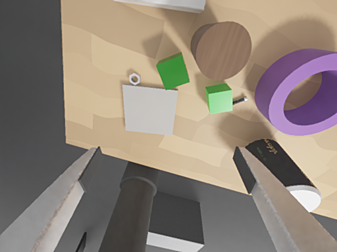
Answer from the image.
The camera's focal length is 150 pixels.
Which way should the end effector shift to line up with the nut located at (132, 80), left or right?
From what I can see, left.
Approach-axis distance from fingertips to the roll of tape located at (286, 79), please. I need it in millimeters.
106 millimeters along the approach axis.
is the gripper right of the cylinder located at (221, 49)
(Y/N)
N
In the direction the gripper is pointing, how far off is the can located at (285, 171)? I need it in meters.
About 0.068 meters along the axis.
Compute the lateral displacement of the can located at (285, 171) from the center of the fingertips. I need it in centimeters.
Looks like 16.8 centimeters right.
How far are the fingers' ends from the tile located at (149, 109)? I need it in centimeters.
I estimate 16.1 centimeters.
